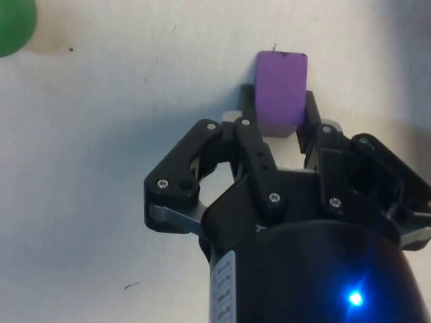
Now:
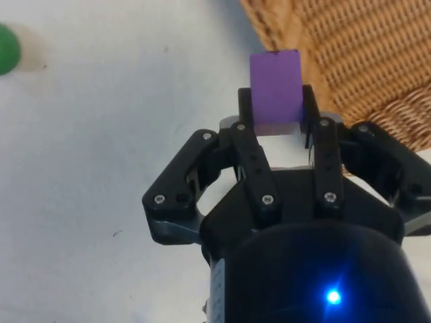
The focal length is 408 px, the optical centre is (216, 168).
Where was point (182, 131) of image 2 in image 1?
hidden
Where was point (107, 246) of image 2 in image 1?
[111, 298]
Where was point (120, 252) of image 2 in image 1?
[127, 305]
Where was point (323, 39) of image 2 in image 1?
out of view
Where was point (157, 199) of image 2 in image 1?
moved
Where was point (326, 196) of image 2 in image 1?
moved
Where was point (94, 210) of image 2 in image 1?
[102, 254]
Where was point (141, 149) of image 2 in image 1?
hidden
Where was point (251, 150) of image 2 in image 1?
moved
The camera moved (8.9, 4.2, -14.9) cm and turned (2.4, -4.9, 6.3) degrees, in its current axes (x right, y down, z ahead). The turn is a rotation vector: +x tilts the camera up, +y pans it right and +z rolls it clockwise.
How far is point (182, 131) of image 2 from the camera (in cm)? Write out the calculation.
Same point in image 1: hidden, so can't triangulate
Estimated depth ≈ 42.9 cm
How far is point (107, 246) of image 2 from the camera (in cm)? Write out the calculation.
Same point in image 1: (111, 298)
Lens distortion: small
With the camera's turn undone = (111, 298) rotated by (-2.4, 4.9, -6.3) degrees = (162, 324)
Disparity in y = 324 − 246 = 78 px
Pixels from centre = 324 − 168 = 156 px
Depth = (focal length × move down − pixels from centre × move ahead) / disparity = (408 × 4.2 − 156 × (-14.9)) / 78 = (1713.6 − (-2324.4)) / 78 = 4038 / 78 = 51.8 cm
